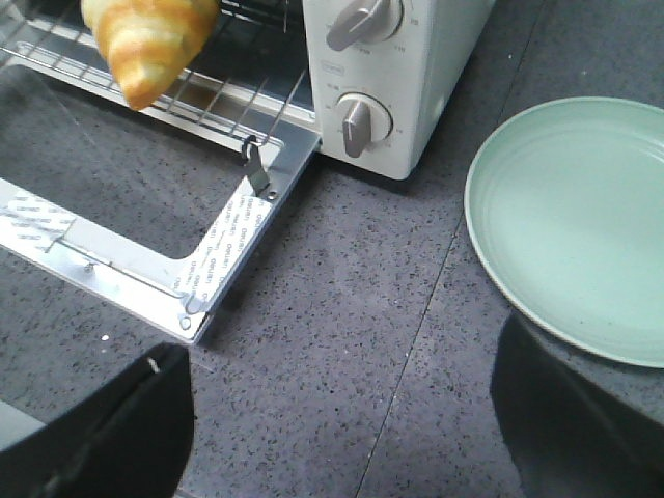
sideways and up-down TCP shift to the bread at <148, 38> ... left: 10.9 centimeters, up: 7.4 centimeters
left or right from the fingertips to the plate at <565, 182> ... right
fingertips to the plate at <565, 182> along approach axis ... 25.7 centimeters
